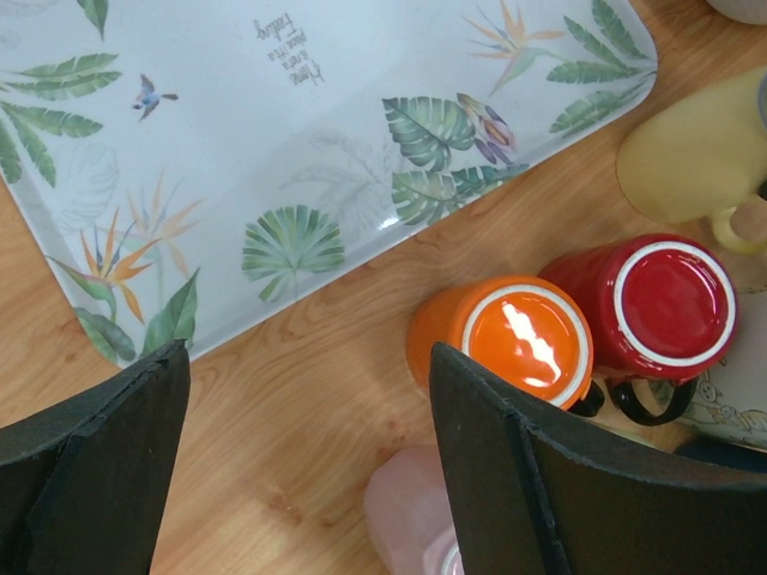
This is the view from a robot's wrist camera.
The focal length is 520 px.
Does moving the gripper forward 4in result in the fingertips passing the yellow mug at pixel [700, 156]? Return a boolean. false
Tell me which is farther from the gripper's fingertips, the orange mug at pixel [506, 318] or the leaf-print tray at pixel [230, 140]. the leaf-print tray
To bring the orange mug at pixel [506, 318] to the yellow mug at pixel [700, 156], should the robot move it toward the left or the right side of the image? right
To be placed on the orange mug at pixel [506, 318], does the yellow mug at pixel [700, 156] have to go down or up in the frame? down
